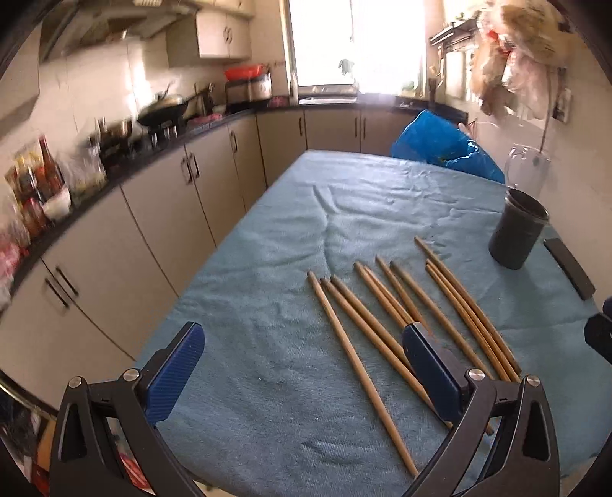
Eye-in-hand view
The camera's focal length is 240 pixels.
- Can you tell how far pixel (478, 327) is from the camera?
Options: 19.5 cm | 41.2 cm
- 19.5 cm
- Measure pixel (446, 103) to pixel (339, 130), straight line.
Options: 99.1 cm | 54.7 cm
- 99.1 cm
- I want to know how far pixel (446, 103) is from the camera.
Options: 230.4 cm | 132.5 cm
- 132.5 cm
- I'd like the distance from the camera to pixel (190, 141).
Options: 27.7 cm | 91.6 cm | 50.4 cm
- 91.6 cm
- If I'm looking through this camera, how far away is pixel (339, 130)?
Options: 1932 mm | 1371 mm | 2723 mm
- 1371 mm
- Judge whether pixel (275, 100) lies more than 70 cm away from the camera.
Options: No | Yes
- Yes
